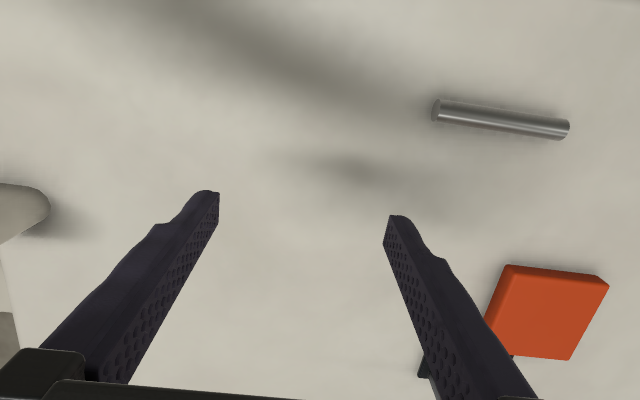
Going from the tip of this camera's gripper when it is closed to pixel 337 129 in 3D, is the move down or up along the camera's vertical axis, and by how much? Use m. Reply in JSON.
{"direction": "up", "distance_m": 0.081}

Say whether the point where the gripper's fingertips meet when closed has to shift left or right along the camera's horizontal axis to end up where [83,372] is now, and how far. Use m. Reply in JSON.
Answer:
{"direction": "left", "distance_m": 0.039}

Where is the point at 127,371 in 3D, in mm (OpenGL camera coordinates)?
(-47, -41, -83)

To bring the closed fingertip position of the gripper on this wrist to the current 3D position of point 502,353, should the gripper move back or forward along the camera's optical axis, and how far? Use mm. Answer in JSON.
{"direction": "back", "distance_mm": 78}

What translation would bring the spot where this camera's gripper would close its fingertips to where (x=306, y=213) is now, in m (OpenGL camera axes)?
(-0.007, -0.006, -0.217)

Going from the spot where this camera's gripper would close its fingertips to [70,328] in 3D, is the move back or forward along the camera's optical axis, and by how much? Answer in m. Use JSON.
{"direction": "back", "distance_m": 0.091}

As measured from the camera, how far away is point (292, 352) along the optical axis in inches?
18.15

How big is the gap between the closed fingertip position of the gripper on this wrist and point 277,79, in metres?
0.21

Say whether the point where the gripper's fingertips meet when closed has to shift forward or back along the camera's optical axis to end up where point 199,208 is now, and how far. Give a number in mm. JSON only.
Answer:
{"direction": "back", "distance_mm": 26}

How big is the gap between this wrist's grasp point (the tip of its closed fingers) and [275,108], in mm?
204

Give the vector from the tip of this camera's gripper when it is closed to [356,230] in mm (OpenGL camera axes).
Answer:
(49, -26, -226)

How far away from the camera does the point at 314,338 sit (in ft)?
1.49

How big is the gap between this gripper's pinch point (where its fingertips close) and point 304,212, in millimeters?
217

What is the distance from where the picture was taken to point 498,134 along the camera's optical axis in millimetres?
356

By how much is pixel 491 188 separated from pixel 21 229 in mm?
486

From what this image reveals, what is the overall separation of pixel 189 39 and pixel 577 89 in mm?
377

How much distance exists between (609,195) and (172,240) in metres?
0.46

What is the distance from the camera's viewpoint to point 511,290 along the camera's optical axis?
15.79 inches

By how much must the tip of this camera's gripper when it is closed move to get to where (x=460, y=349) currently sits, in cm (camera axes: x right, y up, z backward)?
(4.4, -3.0, 7.8)

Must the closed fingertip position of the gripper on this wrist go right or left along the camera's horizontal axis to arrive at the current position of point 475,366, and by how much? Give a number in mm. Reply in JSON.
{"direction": "right", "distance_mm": 46}
